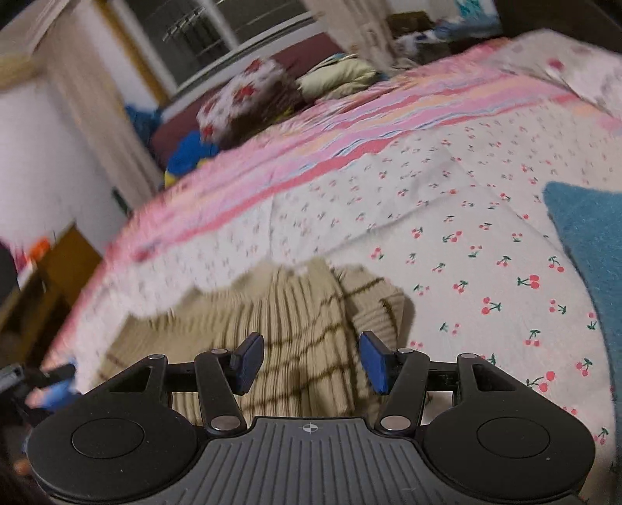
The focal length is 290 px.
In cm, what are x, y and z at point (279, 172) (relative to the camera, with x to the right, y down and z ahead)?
(-6.4, -19.1, 55.1)

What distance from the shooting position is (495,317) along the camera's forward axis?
0.17m

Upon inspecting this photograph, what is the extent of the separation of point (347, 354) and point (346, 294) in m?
0.07

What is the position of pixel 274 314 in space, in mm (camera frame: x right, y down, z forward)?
(-34, 41, 260)

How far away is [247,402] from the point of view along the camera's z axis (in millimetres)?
197

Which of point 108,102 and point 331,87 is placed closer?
point 331,87

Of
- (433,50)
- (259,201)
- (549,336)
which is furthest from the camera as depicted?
(433,50)

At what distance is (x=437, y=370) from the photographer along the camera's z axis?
3.33 inches

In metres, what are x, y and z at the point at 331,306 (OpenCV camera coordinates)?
(0.015, 0.028, 0.218)

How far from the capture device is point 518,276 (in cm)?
17.2

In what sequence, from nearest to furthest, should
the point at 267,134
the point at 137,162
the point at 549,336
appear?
the point at 549,336 < the point at 267,134 < the point at 137,162

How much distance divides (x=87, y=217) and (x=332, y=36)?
2167 mm

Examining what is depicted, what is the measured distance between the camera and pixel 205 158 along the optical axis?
1619mm

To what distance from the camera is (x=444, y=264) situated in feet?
0.73

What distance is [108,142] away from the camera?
1.68m

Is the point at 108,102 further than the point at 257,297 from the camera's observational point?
Yes

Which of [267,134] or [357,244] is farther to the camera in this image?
[267,134]

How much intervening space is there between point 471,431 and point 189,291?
35.9 cm

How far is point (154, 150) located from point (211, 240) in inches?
78.47

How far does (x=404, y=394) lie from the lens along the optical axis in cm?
6.7

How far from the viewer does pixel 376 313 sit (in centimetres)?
19.0

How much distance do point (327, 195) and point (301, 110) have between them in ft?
4.08

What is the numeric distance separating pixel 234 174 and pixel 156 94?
184.3 cm
